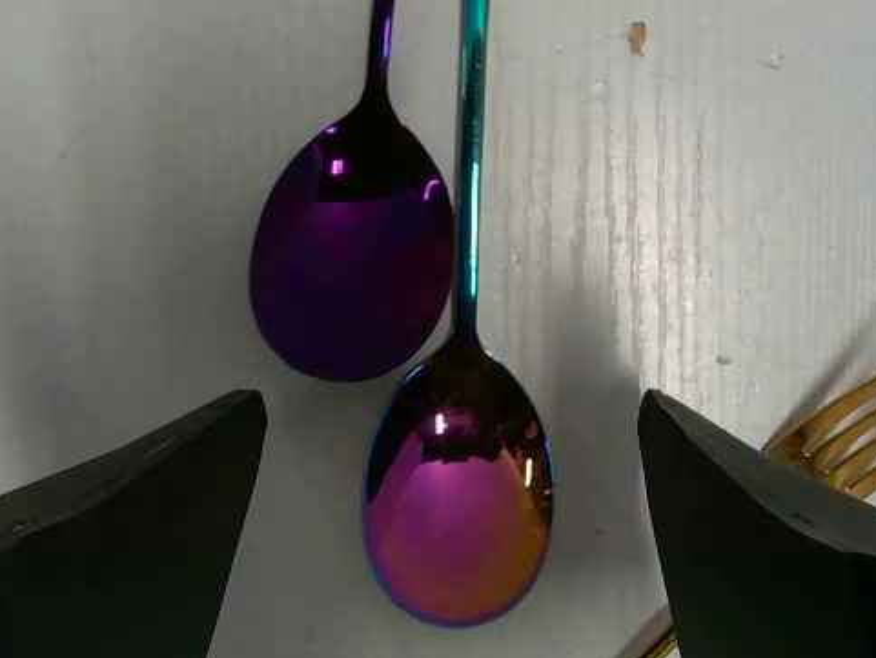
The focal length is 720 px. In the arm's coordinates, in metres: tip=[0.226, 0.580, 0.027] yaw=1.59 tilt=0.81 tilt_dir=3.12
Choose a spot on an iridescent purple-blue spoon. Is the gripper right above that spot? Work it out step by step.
Iridescent purple-blue spoon: at (352, 263)
Spot straight below the gripper: (449, 409)
Gap right in the image ≈ -0.018 m
Gap up in the image ≈ 0.030 m
Image right, in the arm's axes = (cos(yaw), sin(yaw)) = (cos(1.59), sin(1.59)) = (-0.019, 1.000)
Image up, in the arm's axes = (-sin(yaw), cos(yaw)) = (-1.000, -0.019)
Move = gap right · image right + gap up · image up = -0.018 · (-0.019, 1.000) + 0.030 · (-1.000, -0.019) = (-0.030, -0.019) m
Target = tip + move = (0.226, 0.580) + (-0.030, -0.019) = (0.196, 0.561) m
Distance to move = √((-0.030)² + (-0.019)²) = 0.036 m
Lined up (within 0.02 m)? 0.036 ≥ 0.02, so no
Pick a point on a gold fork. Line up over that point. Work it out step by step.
Gold fork: at (813, 447)
Spot straight below the gripper: (449, 409)
Gap right in the image ≈ 0.080 m
Gap up in the image ≈ -0.009 m
Image right, in the arm's axes = (cos(yaw), sin(yaw)) = (cos(1.59), sin(1.59)) = (-0.019, 1.000)
Image up, in the arm's axes = (-sin(yaw), cos(yaw)) = (-1.000, -0.019)
Move = gap right · image right + gap up · image up = 0.080 · (-0.019, 1.000) + (-0.009) · (-1.000, -0.019) = (0.007, 0.080) m
Target = tip + move = (0.226, 0.580) + (0.007, 0.080) = (0.233, 0.660) m
Distance to move = √(0.007² + 0.080²) = 0.080 m
Lined up before the move (within 0.02 m)? 0.080 ≥ 0.02, so no
